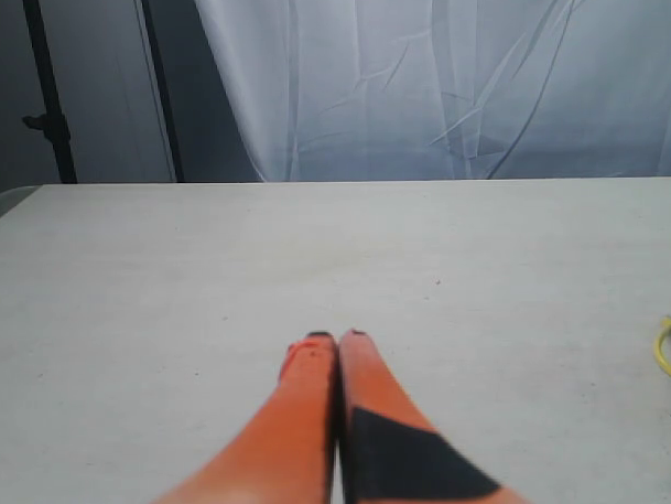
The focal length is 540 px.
1. For this photo, is the surface at x=106, y=403 or the surface at x=168, y=54 closer to the camera?
The surface at x=106, y=403.
2. How far is the surface at x=335, y=13 from where the picture was taken?
0.664 m.
3. Less than 2 m between the lens and the surface at x=136, y=90? Answer yes or no.
Yes.
